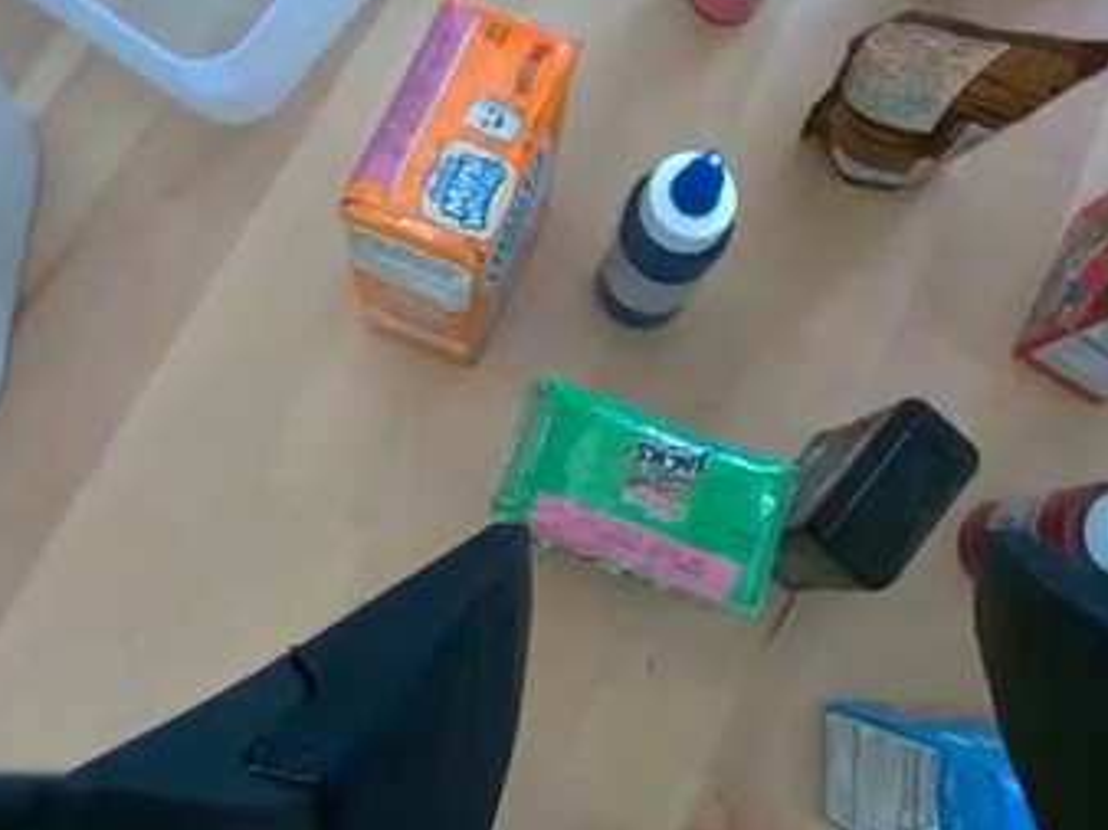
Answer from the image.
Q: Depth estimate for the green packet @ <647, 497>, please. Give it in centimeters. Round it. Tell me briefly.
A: Estimated at 26 cm.
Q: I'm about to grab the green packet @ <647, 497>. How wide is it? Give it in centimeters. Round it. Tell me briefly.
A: About 4 cm across.
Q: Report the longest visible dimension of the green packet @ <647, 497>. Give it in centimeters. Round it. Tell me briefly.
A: That's around 7 cm.
